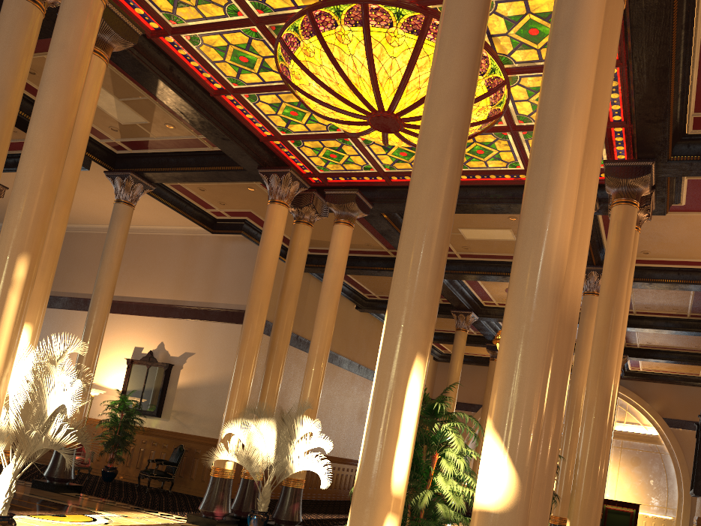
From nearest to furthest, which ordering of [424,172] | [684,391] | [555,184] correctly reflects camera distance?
[555,184] < [424,172] < [684,391]

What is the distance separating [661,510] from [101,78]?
2212cm

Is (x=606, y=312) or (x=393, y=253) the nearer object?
(x=606, y=312)

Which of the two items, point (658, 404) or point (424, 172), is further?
point (658, 404)

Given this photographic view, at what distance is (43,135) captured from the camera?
6559 mm

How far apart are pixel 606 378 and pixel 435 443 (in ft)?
14.2

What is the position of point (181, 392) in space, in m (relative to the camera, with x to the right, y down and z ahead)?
(-3.94, 3.05, 15.49)

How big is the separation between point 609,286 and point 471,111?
4.66 metres

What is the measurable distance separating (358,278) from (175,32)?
10.1m

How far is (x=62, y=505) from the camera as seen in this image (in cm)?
991

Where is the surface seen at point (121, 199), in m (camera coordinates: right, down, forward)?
(-4.21, -1.09, 12.98)

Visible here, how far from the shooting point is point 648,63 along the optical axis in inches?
275

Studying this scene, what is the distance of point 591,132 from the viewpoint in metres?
5.09

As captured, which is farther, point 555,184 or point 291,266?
point 291,266

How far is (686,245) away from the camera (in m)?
11.7

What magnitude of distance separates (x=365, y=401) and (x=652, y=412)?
1079 centimetres

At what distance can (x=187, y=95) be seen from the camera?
32.6 feet

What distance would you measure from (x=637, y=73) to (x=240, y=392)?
709 centimetres

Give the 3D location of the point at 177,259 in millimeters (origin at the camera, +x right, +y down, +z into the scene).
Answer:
(-4241, -33, 16881)

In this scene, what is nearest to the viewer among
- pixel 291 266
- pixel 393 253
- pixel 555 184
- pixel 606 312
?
pixel 555 184

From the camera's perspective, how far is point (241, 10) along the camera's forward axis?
8.24 metres

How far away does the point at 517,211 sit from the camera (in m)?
11.1

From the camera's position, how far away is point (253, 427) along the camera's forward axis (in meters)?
10.3
